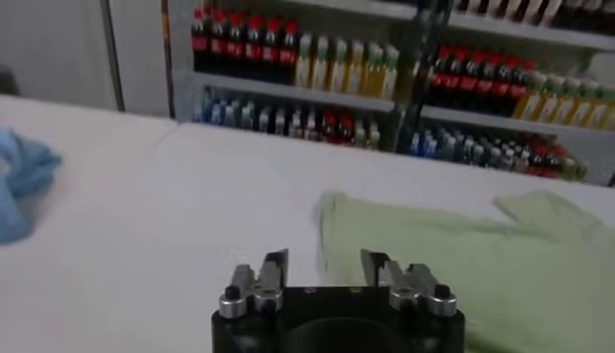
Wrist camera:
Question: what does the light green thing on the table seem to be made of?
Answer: fabric

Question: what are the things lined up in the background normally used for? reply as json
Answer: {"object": "bottles", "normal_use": "holding drinks"}

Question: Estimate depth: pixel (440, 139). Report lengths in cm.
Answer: 148.2 cm

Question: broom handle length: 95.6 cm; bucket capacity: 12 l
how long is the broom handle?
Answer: 95.6 cm

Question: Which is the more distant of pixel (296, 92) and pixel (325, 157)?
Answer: pixel (296, 92)

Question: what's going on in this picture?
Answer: a robot gripper is held over a white table with a crumpled light green cloth and a blue cloth on it, with shelves of bottled drinks in the background.

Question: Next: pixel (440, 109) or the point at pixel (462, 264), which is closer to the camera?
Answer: the point at pixel (462, 264)

